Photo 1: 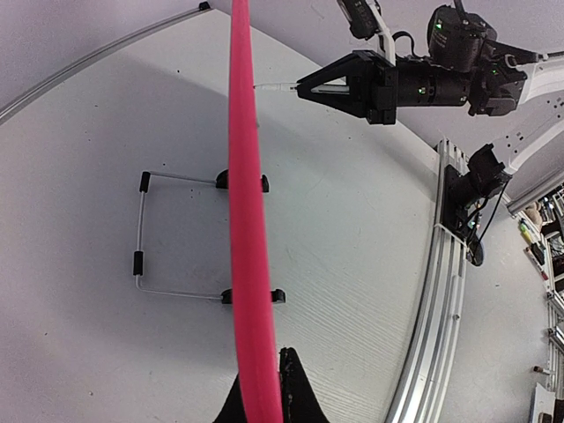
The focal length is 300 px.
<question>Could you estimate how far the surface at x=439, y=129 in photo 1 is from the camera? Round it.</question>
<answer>0.68 m</answer>
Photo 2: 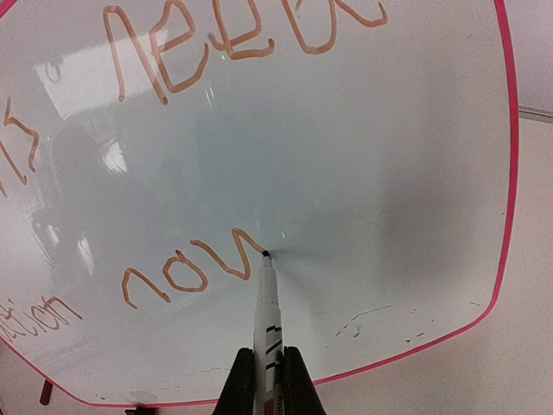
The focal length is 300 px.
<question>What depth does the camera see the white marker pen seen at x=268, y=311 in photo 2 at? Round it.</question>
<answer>0.10 m</answer>
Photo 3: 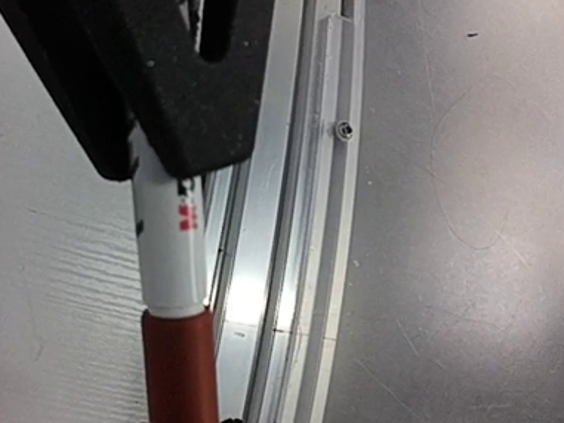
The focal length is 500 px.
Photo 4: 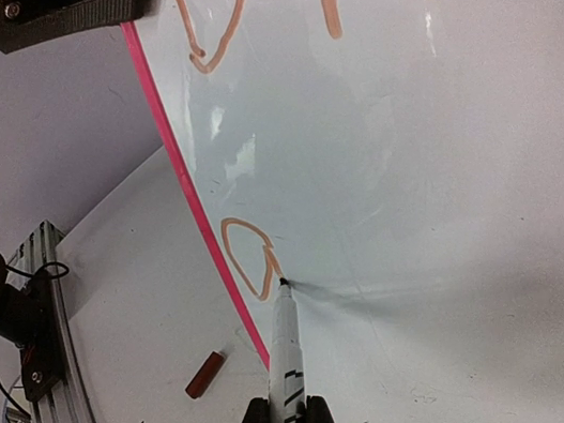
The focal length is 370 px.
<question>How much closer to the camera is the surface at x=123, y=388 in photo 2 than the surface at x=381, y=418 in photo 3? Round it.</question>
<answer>0.07 m</answer>
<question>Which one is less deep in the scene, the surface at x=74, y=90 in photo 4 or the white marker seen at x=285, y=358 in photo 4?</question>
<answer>the white marker seen at x=285, y=358 in photo 4</answer>
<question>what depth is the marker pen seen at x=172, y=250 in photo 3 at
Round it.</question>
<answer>0.07 m</answer>
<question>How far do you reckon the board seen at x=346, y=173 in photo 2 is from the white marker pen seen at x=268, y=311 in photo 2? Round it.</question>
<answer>0.07 m</answer>
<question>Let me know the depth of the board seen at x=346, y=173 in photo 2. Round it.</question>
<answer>0.13 m</answer>
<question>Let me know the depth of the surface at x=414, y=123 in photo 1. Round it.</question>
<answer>0.70 m</answer>
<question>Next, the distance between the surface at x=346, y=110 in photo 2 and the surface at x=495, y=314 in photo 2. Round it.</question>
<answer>0.23 m</answer>
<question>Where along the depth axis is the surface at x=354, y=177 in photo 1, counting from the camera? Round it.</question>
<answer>0.51 m</answer>
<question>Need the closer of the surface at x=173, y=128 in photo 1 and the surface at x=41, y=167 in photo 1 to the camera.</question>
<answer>the surface at x=41, y=167 in photo 1</answer>
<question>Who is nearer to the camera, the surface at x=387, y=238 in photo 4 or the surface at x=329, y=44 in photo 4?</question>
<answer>the surface at x=329, y=44 in photo 4</answer>
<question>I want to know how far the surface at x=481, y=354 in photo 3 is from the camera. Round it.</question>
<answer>0.34 m</answer>
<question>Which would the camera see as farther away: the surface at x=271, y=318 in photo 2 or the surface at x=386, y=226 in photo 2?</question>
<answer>the surface at x=386, y=226 in photo 2</answer>
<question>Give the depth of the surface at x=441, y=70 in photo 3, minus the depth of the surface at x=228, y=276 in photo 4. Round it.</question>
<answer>0.21 m</answer>
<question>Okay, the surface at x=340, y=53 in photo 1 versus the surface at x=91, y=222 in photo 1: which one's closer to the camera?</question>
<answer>the surface at x=91, y=222 in photo 1</answer>
